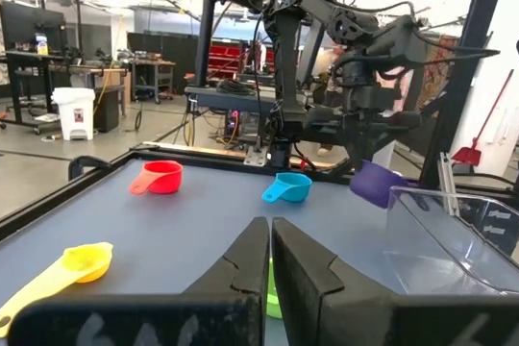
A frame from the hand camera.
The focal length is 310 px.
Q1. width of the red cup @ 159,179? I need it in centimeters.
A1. 8.6 centimeters

